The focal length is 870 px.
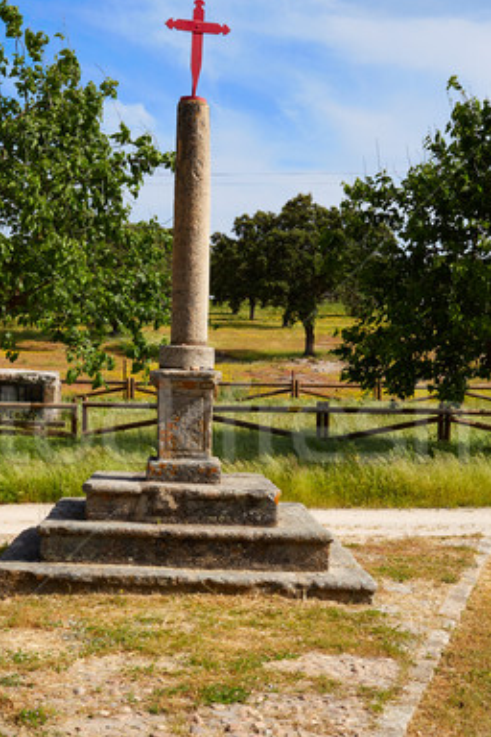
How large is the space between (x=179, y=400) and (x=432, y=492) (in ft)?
18.6

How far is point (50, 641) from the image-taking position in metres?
5.94

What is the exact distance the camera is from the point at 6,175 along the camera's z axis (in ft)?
43.2

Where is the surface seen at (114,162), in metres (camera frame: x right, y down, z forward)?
(-2.13, -3.32, 14.25)

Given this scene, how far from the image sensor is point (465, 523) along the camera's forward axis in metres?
11.2

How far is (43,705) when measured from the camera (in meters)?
4.83

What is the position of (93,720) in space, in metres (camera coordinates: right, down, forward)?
(-0.84, 1.94, 4.68)

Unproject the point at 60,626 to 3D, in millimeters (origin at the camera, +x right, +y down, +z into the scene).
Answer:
(-1362, 1899, 6270)

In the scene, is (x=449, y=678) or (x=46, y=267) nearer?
(x=449, y=678)

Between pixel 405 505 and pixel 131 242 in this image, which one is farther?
pixel 131 242

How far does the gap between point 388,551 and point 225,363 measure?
1162 inches

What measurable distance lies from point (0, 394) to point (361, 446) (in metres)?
9.12

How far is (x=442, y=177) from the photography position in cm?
1463

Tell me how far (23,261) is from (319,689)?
30.4 feet

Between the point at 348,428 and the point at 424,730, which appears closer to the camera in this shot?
the point at 424,730

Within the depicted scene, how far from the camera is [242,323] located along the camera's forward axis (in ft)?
185

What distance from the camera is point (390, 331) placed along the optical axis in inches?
561

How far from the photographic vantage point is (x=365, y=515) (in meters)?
11.4

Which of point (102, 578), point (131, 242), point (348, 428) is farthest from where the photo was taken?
point (348, 428)

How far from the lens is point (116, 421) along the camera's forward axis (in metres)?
18.0

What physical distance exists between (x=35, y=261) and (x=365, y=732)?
9889mm

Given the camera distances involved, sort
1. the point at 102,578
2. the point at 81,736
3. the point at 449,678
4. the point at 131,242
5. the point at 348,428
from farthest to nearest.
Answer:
the point at 348,428, the point at 131,242, the point at 102,578, the point at 449,678, the point at 81,736

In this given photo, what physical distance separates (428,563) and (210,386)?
9.58 ft
